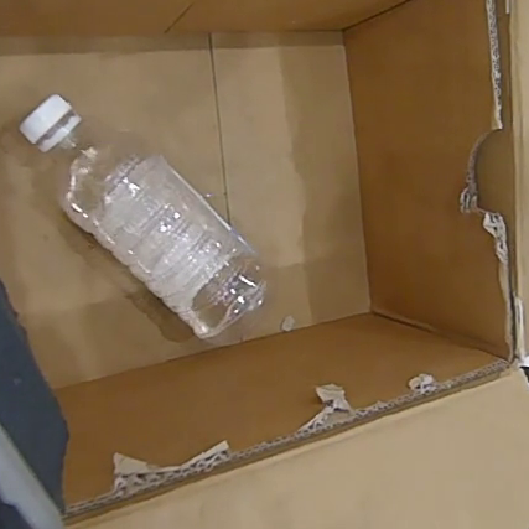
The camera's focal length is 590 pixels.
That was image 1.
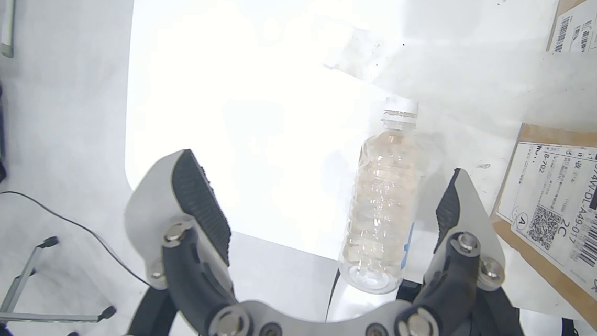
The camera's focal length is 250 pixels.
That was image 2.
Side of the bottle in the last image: right.
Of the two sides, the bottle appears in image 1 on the left.
